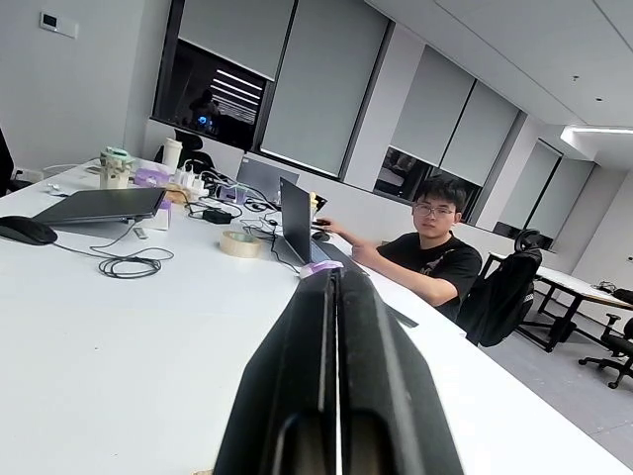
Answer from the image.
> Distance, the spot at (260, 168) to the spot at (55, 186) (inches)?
Roughly 35.9 inches in a straight line.
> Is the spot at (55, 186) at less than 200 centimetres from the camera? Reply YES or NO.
YES.
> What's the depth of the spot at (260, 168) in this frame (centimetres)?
The depth is 159.8 centimetres.
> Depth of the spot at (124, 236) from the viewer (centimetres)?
70.2 centimetres, roughly.
